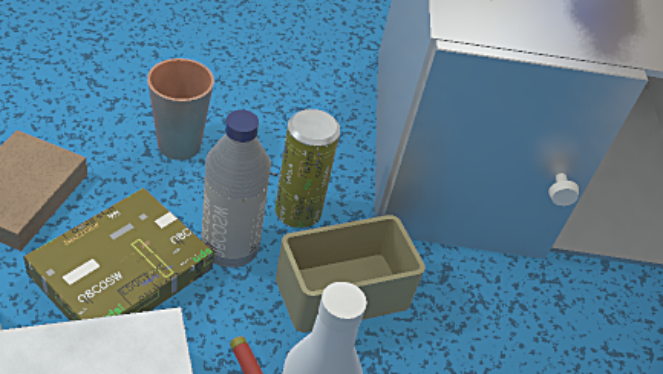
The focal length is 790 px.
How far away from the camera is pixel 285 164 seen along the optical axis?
81.7cm

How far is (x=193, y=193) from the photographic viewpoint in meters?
0.884

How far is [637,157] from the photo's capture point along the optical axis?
1.036m

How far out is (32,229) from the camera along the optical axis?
798 mm

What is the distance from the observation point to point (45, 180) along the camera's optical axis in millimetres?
825

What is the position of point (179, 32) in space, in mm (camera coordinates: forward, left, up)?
(1085, 211, 213)

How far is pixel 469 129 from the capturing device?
0.767 meters

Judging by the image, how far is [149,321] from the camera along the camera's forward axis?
2.239 ft

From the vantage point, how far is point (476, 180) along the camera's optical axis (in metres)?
0.814

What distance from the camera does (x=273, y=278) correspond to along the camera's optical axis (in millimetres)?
821
